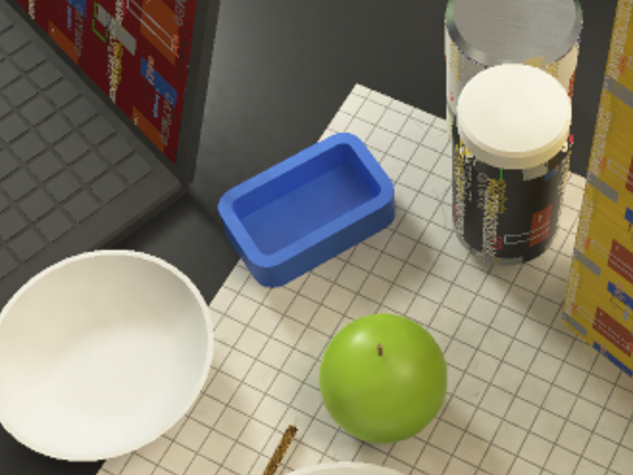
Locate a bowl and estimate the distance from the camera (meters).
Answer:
(99, 354), 0.700 meters

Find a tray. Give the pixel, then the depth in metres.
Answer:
(308, 208), 0.734 metres

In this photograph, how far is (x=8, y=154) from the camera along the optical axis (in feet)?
2.499

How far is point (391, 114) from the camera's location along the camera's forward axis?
0.766 m

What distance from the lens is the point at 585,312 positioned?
2.140 ft

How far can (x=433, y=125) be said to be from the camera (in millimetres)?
758

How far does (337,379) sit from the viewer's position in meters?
0.625
